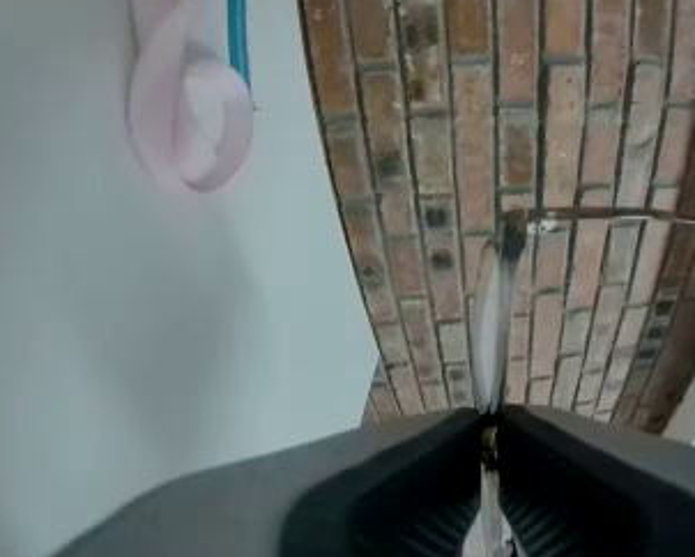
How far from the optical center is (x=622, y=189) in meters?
0.374

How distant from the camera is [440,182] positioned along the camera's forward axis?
46.0 cm

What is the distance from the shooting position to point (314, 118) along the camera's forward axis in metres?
0.453

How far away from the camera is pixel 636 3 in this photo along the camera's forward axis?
0.237 m

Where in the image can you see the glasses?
(493, 307)

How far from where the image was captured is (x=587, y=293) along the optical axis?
1.624ft

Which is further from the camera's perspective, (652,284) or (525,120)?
(652,284)

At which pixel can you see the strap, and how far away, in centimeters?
(182,97), 25.1 centimeters

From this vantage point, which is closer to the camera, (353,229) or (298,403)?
(298,403)

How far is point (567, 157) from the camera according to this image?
379mm

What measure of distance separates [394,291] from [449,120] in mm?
301

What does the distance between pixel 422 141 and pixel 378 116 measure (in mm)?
66

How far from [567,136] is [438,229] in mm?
230

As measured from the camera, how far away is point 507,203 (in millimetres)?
446

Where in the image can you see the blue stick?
[240, 5]

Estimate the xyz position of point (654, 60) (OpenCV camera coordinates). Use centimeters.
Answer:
(35.5, -27.9, 26.3)

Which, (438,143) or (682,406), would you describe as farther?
(682,406)

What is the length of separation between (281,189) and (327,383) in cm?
26.9

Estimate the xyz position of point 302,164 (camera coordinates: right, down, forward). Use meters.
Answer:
(-0.060, -0.139, 0.439)

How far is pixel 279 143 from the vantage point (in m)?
0.392
